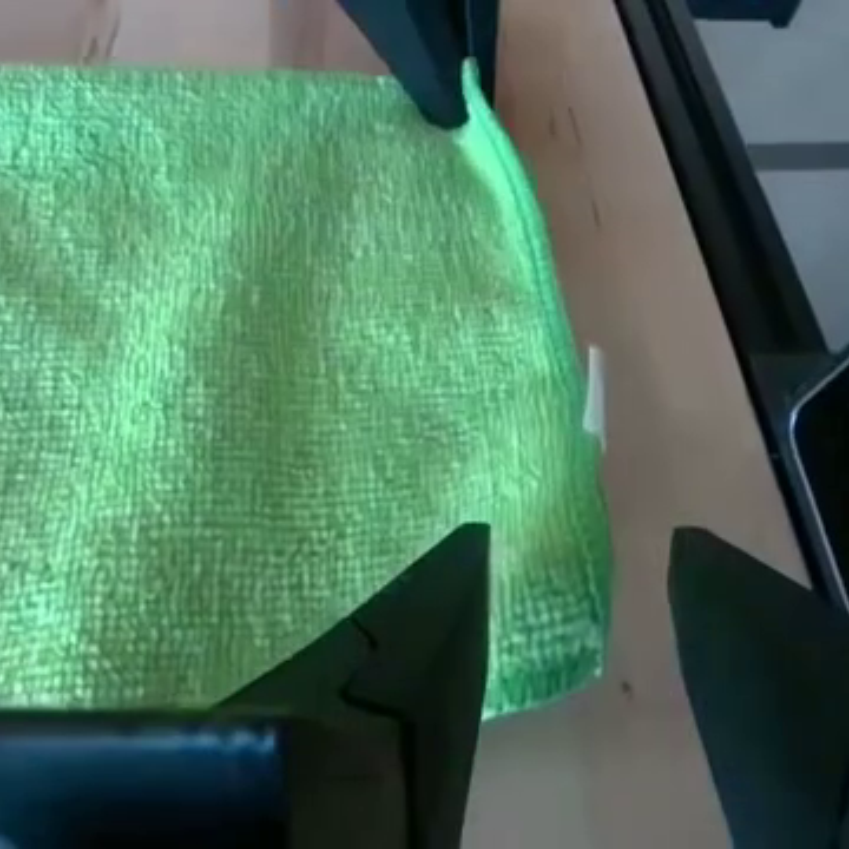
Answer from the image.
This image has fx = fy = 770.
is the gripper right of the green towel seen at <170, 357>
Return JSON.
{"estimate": true}
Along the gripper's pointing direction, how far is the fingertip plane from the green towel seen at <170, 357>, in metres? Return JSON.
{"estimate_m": 0.039}
